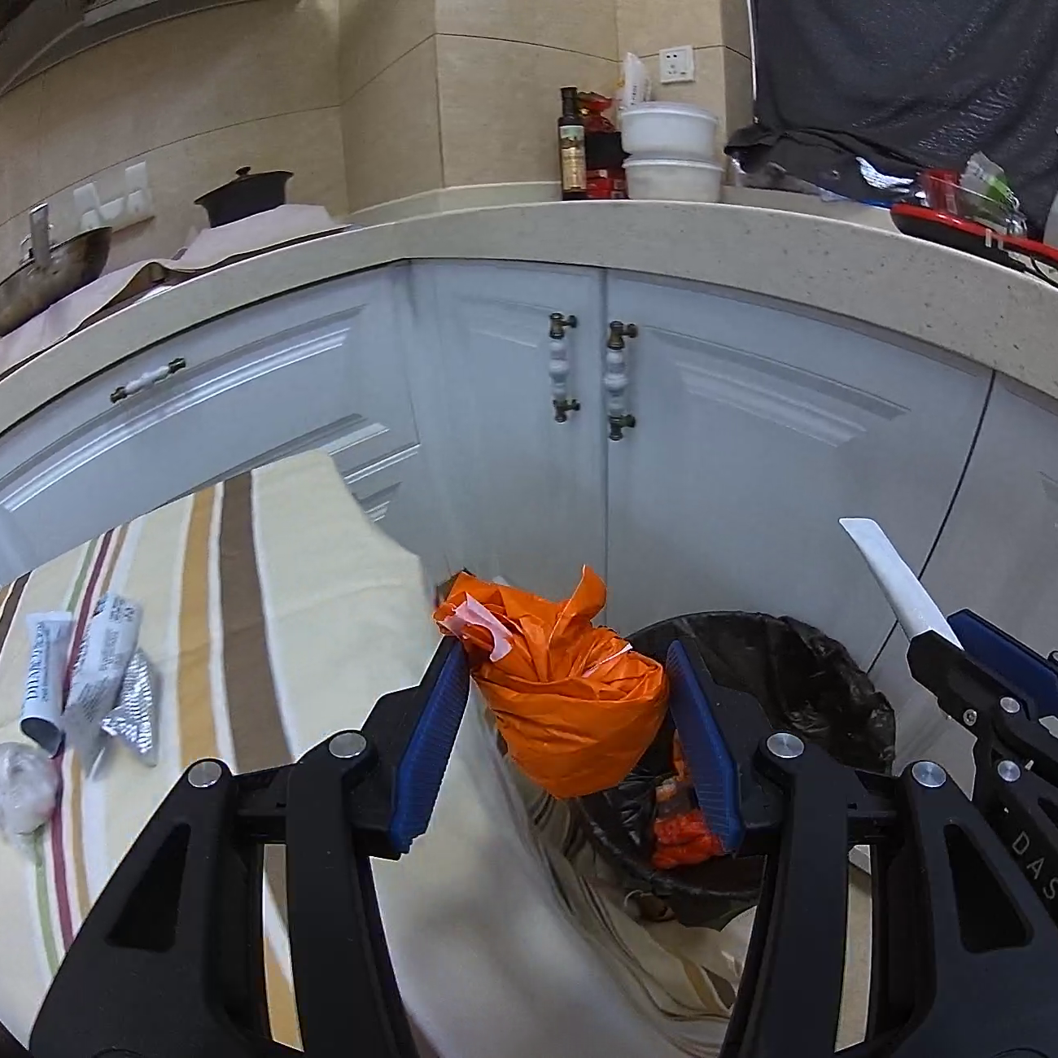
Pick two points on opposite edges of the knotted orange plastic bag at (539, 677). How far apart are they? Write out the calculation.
Real size ≈ 3.4 cm
Endpoints: (489, 706), (617, 635)
Size in the image = √((617 - 489)² + (706 - 635)²) = 146 px
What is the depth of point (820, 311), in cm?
29.2
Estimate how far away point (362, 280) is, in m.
0.620
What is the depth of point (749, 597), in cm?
47.0
